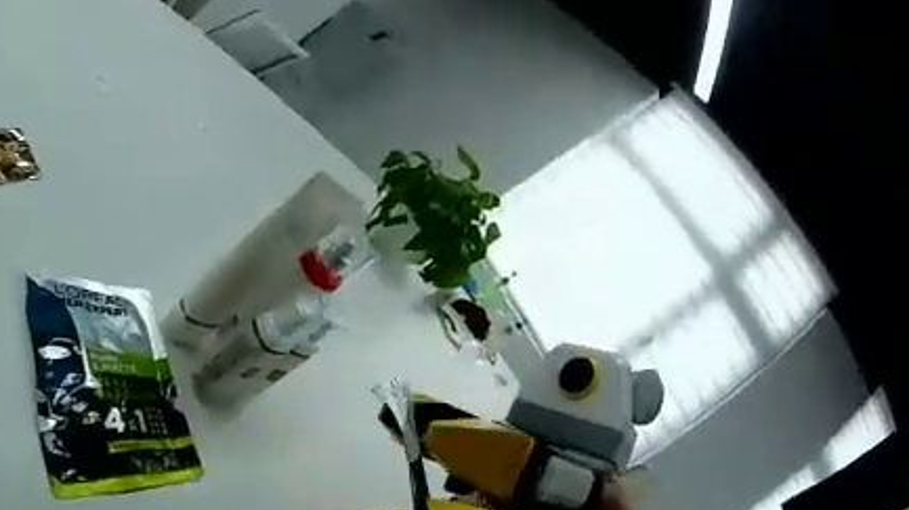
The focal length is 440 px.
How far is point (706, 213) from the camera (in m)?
2.174
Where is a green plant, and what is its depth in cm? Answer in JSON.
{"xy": [448, 208], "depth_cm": 106.4}
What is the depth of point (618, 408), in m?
0.230
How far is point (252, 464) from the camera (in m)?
0.331
